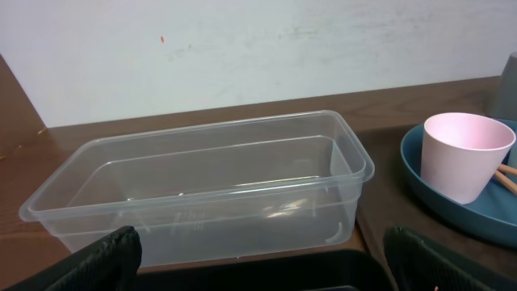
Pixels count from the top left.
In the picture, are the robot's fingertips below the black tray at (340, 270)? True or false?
False.

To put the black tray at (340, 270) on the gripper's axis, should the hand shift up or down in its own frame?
Down.

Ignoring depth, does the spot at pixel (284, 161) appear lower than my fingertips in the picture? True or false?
False.

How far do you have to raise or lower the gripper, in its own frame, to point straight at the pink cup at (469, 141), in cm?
4.8 cm down.

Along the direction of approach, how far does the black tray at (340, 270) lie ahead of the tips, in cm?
Approximately 8.8 cm.

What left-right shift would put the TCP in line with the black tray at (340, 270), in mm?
71 mm right.

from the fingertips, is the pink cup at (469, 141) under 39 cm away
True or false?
True.

